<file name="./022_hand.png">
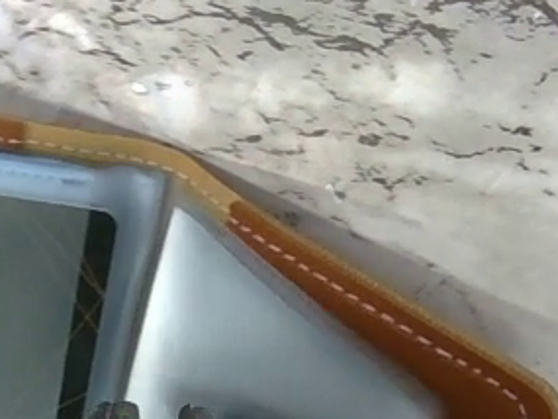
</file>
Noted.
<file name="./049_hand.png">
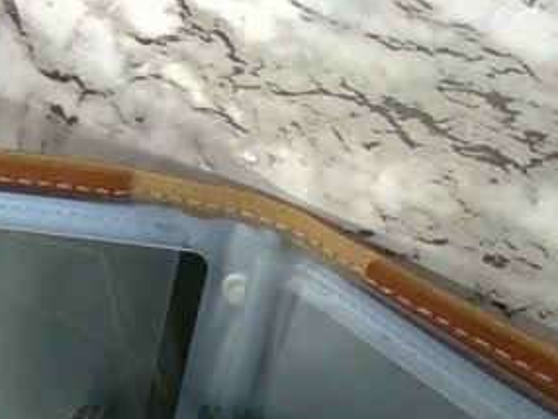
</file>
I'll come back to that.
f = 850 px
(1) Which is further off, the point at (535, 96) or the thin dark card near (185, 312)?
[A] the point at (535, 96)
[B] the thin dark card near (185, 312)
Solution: B
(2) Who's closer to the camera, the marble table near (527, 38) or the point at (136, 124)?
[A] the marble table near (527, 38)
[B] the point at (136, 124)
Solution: A
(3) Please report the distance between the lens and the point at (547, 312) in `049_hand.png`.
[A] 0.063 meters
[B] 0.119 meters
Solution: B
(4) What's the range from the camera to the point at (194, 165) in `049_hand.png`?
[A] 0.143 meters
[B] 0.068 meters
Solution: A
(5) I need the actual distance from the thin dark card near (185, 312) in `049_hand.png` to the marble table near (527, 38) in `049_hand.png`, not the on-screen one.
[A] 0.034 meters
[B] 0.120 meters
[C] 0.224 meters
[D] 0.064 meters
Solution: D
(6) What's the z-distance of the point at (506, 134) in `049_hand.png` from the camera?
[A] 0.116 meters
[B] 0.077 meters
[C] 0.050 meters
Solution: A
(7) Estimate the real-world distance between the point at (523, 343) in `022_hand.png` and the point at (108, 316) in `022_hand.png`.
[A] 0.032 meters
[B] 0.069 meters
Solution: B
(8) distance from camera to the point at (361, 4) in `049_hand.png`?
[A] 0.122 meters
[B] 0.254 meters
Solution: A
